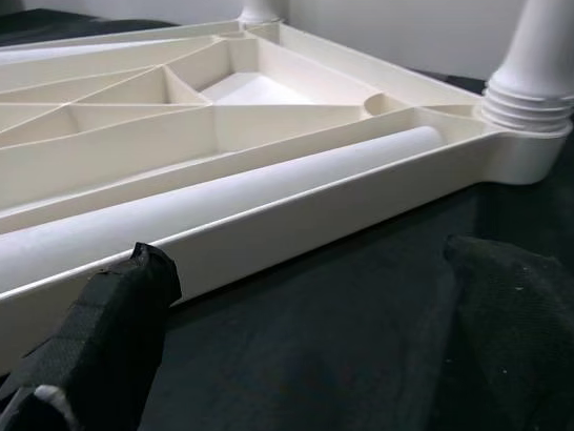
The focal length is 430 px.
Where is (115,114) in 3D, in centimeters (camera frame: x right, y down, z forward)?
(-11.1, -6.6, 27.7)

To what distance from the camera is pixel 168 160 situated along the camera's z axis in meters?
0.277

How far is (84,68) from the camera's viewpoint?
363 millimetres

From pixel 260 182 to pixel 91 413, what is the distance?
0.144m

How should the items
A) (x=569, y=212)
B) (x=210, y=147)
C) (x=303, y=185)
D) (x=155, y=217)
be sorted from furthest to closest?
(x=210, y=147) → (x=569, y=212) → (x=303, y=185) → (x=155, y=217)

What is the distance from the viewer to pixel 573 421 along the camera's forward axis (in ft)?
0.205

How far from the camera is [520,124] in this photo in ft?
0.802

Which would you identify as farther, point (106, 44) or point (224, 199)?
point (106, 44)

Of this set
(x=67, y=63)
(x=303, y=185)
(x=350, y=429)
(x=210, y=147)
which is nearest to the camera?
(x=350, y=429)

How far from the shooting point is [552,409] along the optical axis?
0.220 ft

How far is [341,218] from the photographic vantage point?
211 mm

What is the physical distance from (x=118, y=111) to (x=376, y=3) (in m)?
0.330

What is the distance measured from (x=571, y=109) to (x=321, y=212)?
16.6 cm

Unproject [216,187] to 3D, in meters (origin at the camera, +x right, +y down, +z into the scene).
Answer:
(-0.032, -0.013, 0.193)

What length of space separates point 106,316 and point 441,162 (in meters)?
0.201

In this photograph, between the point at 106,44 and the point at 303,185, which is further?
the point at 106,44

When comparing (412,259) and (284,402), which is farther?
(412,259)

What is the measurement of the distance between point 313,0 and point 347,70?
6.64 inches

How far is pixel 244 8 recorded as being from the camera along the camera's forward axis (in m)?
0.534

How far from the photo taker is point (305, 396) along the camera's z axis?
0.149 m

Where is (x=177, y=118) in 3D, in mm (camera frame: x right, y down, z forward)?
(-69, -61, 269)

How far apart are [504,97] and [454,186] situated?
0.189ft

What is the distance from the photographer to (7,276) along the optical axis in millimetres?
147
